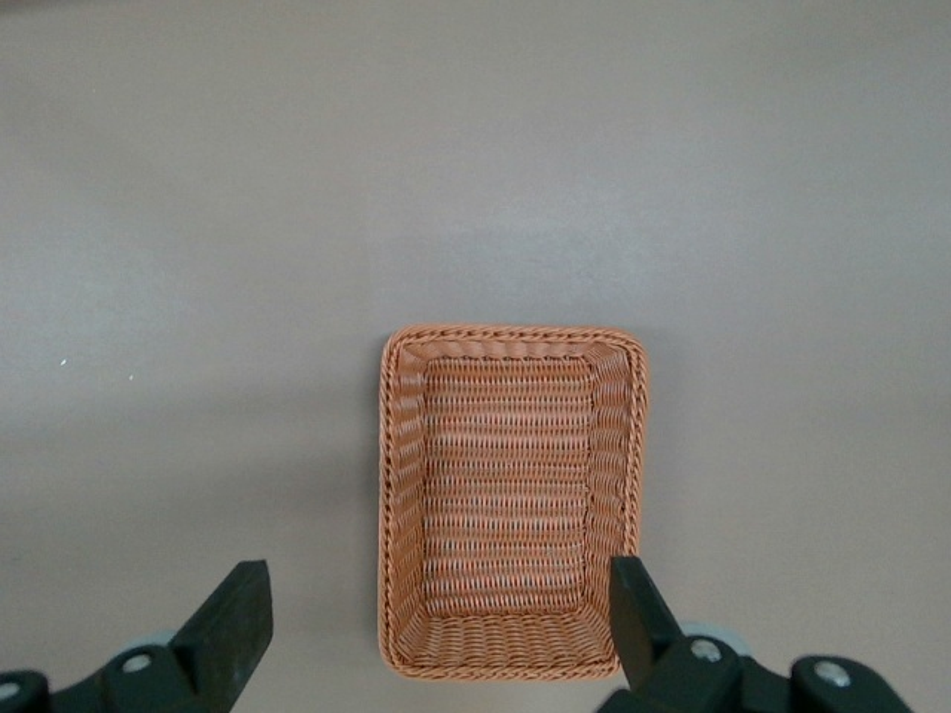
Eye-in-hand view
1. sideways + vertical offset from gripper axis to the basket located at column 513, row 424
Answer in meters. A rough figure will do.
right 0.05; down 0.05
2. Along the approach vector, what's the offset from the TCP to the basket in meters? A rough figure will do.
0.41
